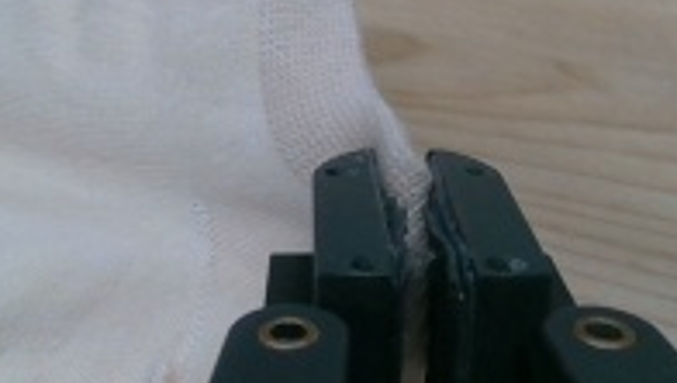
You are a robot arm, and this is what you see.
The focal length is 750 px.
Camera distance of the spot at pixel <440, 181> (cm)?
About 9 cm from the camera.
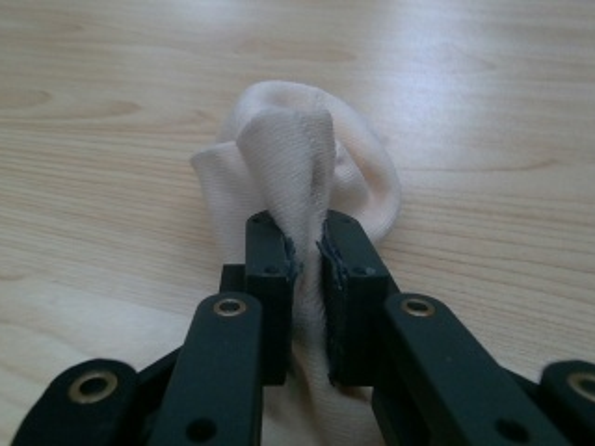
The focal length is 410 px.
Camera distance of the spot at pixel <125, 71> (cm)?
About 21 cm from the camera.
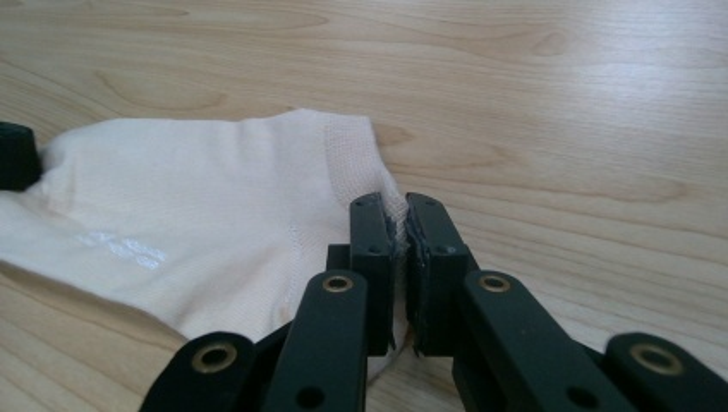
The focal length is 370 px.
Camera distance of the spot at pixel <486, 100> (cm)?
About 14 cm from the camera.
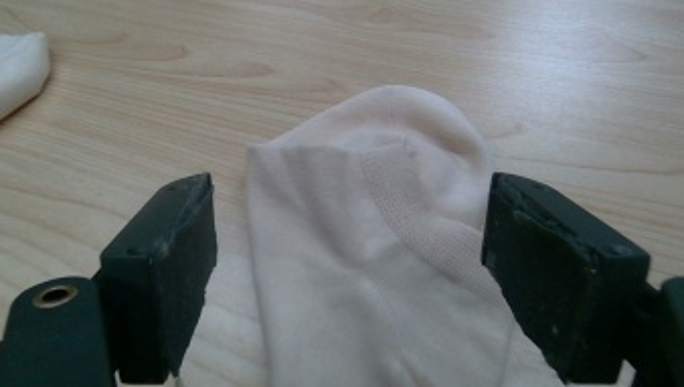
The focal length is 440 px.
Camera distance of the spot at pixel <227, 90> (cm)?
About 21 cm from the camera.
